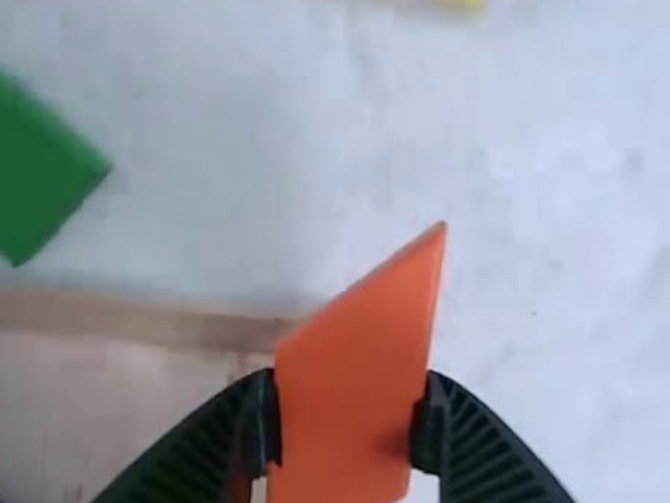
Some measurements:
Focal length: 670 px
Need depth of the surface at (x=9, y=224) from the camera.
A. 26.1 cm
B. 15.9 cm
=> B
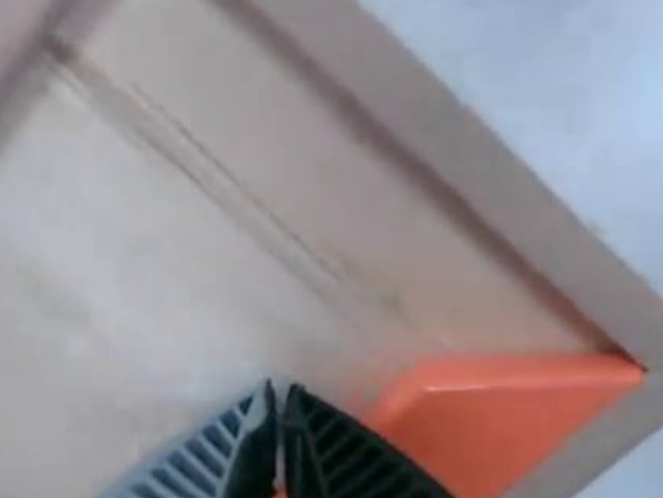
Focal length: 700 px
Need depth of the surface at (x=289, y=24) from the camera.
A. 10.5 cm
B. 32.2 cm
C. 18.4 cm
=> A
